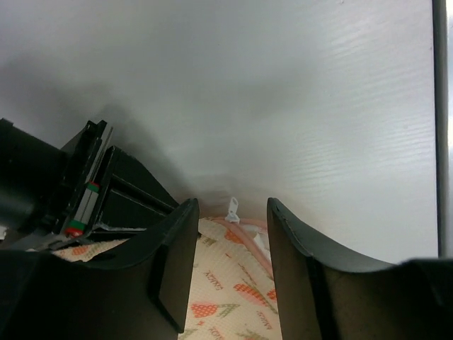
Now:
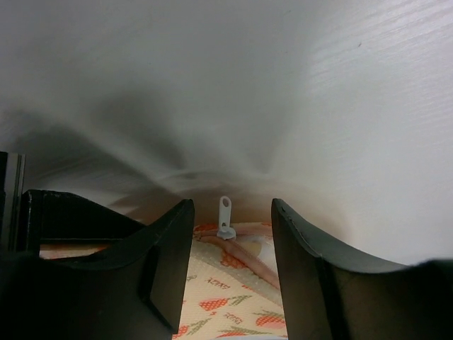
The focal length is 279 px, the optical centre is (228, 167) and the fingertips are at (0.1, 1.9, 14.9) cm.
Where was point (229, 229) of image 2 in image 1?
[235, 216]
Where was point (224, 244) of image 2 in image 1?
[229, 225]
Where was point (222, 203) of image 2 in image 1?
[232, 201]
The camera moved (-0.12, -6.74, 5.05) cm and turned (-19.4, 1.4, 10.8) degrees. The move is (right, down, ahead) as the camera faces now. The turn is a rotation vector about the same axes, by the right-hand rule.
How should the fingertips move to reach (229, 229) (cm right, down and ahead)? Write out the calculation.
Match in image 1: (235, 216)
Lens distortion: small
Corrected for the turn = (235, 216) rotated by (19.4, -1.4, -10.8) degrees = (228, 120)
Disparity in y = 120 - 229 = -109 px
Pixels from centre = 120 - 167 = -47 px
Depth = (focal length · move down - pixels from centre · move ahead) / disparity = (279 · (-6.74) - (-47) · 5.05) / (-109) = (-1880.46 - (-237.35)) / (-109) = -1643.11 / (-109) = 15.1 cm
Right of the camera = (x - centre x) · depth / focal length = (229 - 228) · 15.1 / 279 = 0.1 cm
Down from the camera = (y - centre y) · depth / focal length = (229 - 167) · 15.1 / 279 = 3.4 cm
Offset = (right, down, depth) - fingertips = (0.1, 3.4, 15.1) - (0.1, 1.9, 14.9) = (0.0, 1.5, 0.2) cm
Would the fingertips close on that exact spot? maybe
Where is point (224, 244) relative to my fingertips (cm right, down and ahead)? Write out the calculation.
Match in image 1: (229, 225)
Lens distortion: small
Corrected for the turn = (229, 225) rotated by (19.4, -1.4, -10.8) degrees = (224, 129)
Disparity in y = 129 - 244 = -115 px
Pixels from centre = 129 - 167 = -38 px
Depth = (focal length · move down - pixels from centre · move ahead) / disparity = (279 · (-6.74) - (-38) · 5.05) / (-115) = (-1880.46 - (-191.9)) / (-115) = -1688.56 / (-115) = 14.7 cm
Right of the camera = (x - centre x) · depth / focal length = (224 - 228) · 14.7 / 279 = -0.2 cm
Down from the camera = (y - centre y) · depth / focal length = (244 - 167) · 14.7 / 279 = 4.1 cm
Offset = (right, down, depth) - fingertips = (-0.2, 4.1, 14.7) - (0.1, 1.9, 14.9) = (-0.3, 2.2, -0.2) cm
Would the fingertips close on that exact spot? maybe
